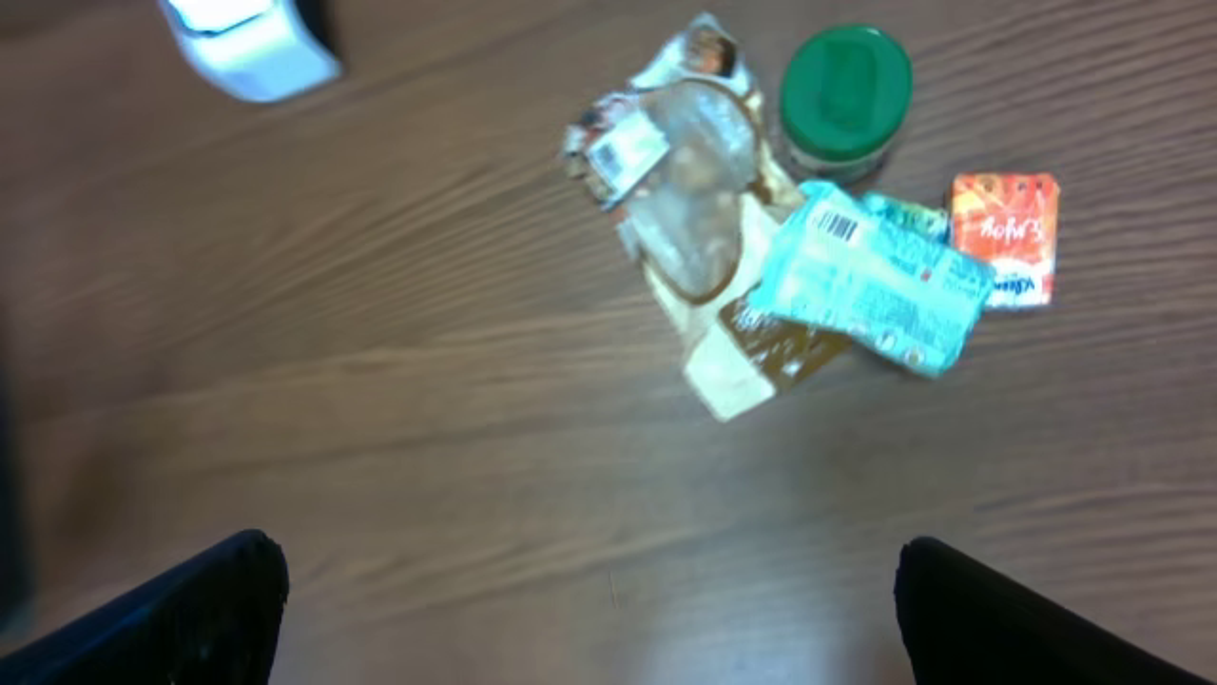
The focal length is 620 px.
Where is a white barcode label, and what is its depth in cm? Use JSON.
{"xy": [628, 151], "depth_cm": 40.2}
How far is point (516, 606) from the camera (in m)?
0.457
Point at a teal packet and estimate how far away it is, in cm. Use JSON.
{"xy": [915, 217], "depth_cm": 36.0}
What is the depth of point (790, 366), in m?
0.377
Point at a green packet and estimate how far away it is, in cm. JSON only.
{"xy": [860, 276], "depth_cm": 34.0}
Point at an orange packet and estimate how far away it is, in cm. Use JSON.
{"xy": [1003, 202], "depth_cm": 34.7}
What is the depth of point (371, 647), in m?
0.491
